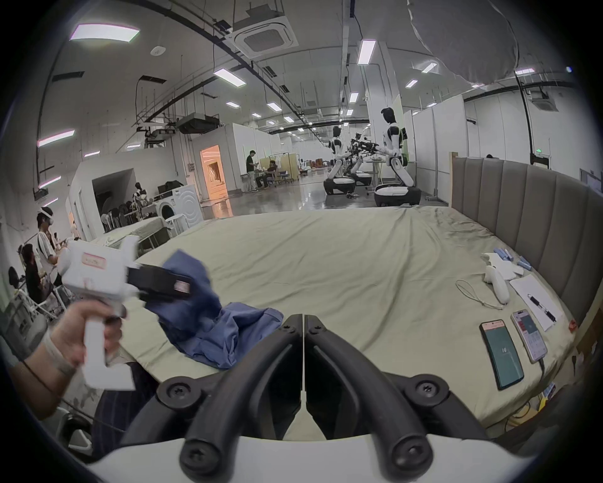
**Question:** Depth reading at point [335, 110] in m? Just the number.
**Answer:** 6.74

**Question:** What's the distance between point [440, 197] and point [245, 218] in m? Just the number.
**Answer:** 3.37

**Question:** Say the depth of point [389, 280]. Use m. Just the number.
**Answer:** 0.44

**Question:** What's the depth of point [248, 222] in this frame in m? Just the number.
**Answer:** 1.14

**Question:** Using depth, how far is point [394, 236] from point [248, 222] in m? Just the number.
**Answer:** 0.87

**Question:** How far back from the lens is point [245, 218] in m? Just the number.
**Answer:** 1.26

**Question:** Of point [394, 236] and point [218, 209], is the latter farther from the camera?
**Answer:** yes

**Question:** Point [440, 197] — depth in m? Just the number.
**Answer:** 2.63

